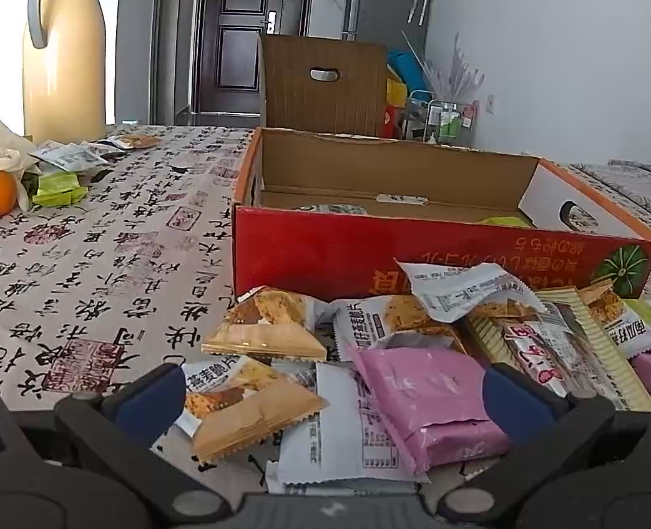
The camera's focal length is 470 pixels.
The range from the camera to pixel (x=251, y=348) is 9.0 inches.
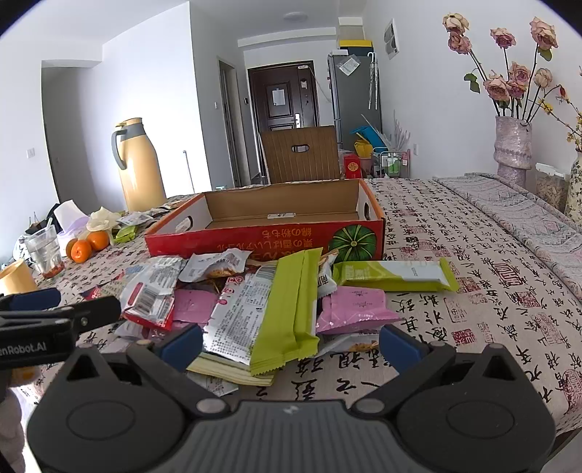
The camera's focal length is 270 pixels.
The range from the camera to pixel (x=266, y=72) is 156.2 inches.
